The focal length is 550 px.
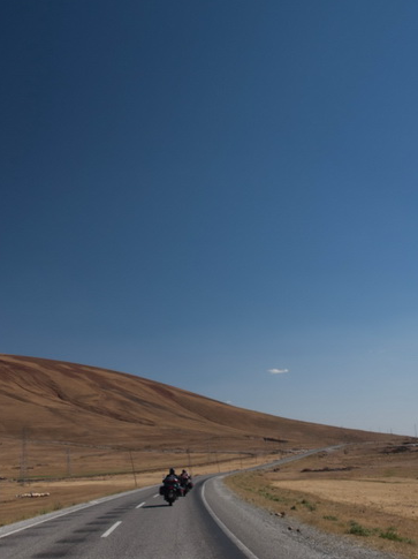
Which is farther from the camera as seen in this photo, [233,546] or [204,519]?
[204,519]

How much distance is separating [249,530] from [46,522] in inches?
296

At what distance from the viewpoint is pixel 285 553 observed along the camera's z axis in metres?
10.7

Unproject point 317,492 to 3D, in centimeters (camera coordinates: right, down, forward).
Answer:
(686, 1362, 3459)

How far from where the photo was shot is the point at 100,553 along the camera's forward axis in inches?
433

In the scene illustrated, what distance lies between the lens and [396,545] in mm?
11906

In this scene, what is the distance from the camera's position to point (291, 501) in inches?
1001

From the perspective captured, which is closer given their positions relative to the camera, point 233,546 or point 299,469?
point 233,546

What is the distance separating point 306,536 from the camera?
1342cm

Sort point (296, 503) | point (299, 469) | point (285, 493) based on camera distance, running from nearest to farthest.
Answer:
point (296, 503), point (285, 493), point (299, 469)

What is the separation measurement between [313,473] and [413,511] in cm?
4542

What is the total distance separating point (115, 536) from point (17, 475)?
211 ft

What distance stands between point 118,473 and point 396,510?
182ft

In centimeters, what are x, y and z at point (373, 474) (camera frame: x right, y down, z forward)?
(1824, 2177, 6057)

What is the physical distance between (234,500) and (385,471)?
44947mm

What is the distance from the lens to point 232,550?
11217 millimetres

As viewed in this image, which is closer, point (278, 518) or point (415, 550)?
point (415, 550)

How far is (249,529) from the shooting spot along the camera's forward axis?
48.3 ft

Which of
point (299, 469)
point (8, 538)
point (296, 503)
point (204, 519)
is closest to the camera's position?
point (8, 538)

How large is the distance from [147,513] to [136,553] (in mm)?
9340

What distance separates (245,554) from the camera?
34.8 ft

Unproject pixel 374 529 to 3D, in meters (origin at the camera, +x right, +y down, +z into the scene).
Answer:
(4.52, 6.87, 14.85)

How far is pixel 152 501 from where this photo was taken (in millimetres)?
25870
